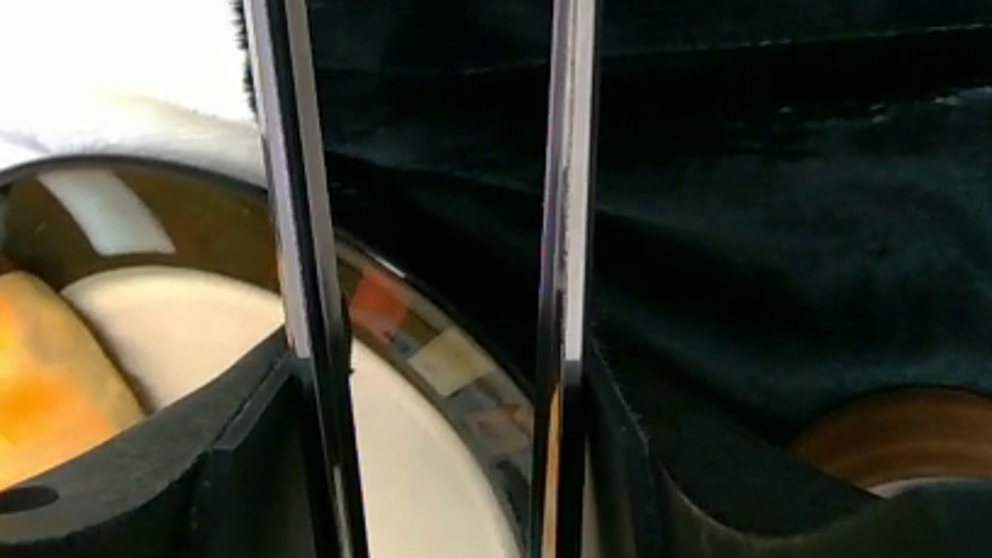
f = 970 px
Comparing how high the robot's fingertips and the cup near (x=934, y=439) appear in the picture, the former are higher.
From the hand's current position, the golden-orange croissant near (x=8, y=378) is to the left.
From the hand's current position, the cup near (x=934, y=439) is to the right.
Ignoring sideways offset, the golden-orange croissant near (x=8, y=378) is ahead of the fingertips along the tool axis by 31 millimetres.
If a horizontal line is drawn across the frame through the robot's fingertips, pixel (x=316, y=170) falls above it.
